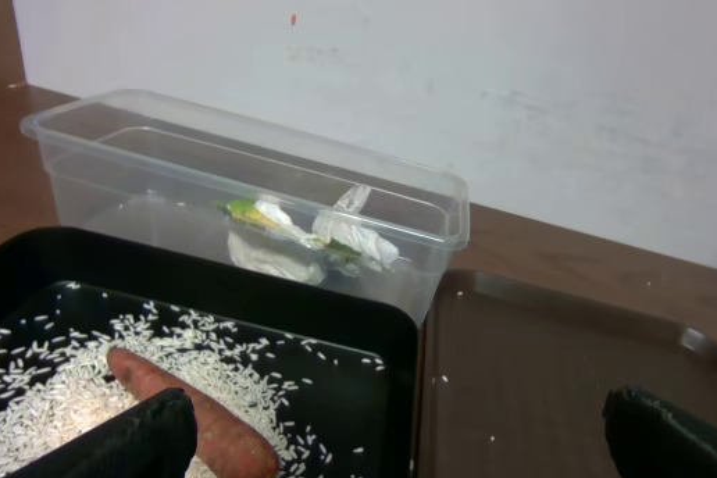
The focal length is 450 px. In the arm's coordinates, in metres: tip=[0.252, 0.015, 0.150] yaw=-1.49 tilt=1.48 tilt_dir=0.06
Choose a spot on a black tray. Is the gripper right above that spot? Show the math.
Black tray: pixel (7, 289)
Where the gripper would land: below the image
Error right in the image: about -0.215 m
Error up in the image: about 0.164 m
Image right, in the arm's axes = (cos(yaw), sin(yaw)) = (cos(-1.49), sin(-1.49)) = (0.081, -0.997)
Image up, in the arm's axes = (-sin(yaw), cos(yaw)) = (0.997, 0.081)
Move = error right * image right + error up * image up = -0.215 * (0.081, -0.997) + 0.164 * (0.997, 0.081) = (0.146, 0.228) m
New position = tip + move = (0.252, 0.015) + (0.146, 0.228) = (0.398, 0.243) m
Distance to move = sqrt(0.146^2 + 0.228^2) = 0.271 m
Lined up (within 0.02 m)? 0.271 >= 0.02, so no
